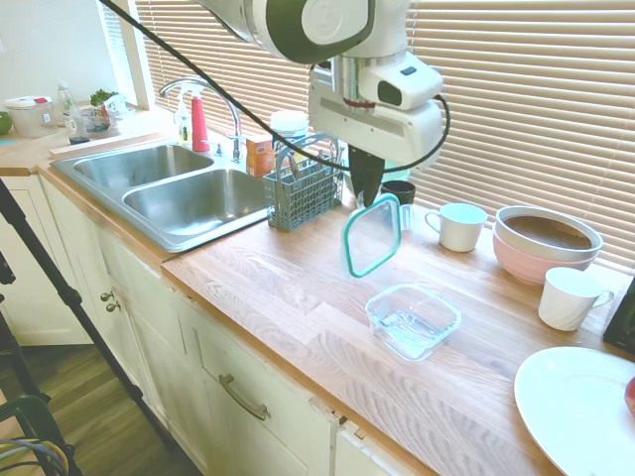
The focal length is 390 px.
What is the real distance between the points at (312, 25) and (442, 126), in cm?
18.9
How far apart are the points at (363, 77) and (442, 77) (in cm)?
8.5
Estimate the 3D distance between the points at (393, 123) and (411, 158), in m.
0.045
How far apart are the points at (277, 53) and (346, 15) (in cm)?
7.3
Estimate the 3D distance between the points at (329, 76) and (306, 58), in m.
0.147
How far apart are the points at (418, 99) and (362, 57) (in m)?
0.074
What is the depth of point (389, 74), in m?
0.413
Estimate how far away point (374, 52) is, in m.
0.408
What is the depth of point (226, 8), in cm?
40.5
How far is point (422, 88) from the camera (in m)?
0.406
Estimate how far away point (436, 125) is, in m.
0.436
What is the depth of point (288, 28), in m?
0.340
